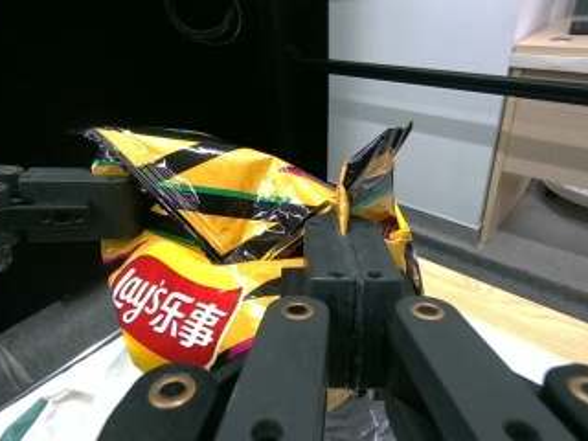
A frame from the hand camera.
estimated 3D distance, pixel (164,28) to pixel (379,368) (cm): 139.3
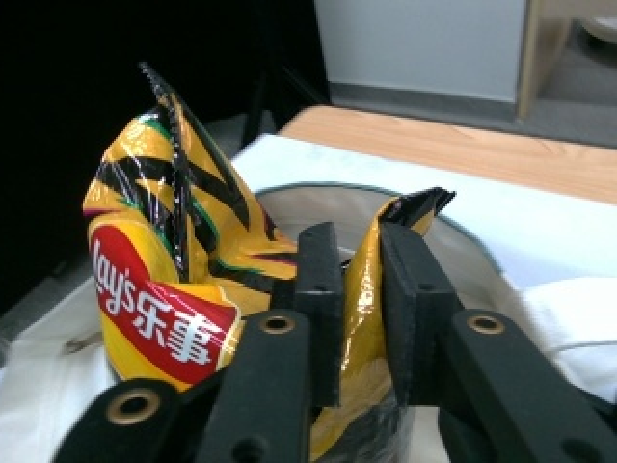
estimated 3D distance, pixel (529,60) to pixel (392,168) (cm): 110.8
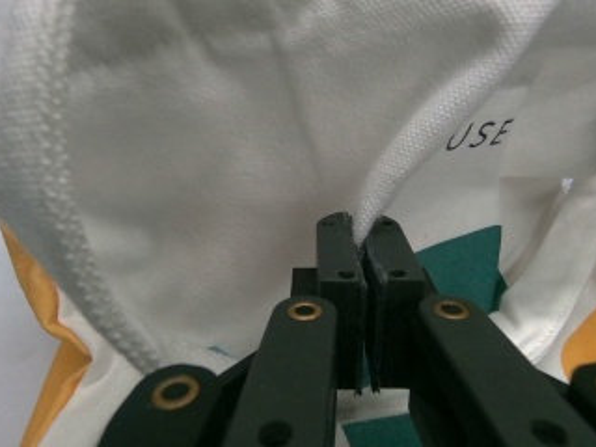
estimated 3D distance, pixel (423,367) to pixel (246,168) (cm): 7.3
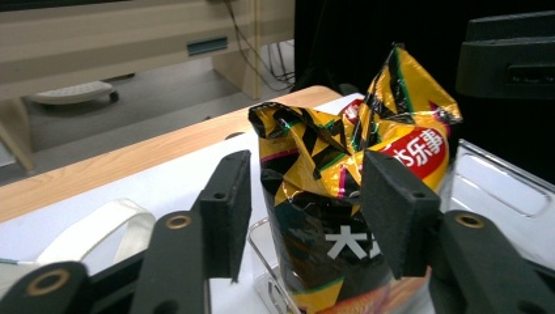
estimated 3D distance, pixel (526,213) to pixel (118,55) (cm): 139.3
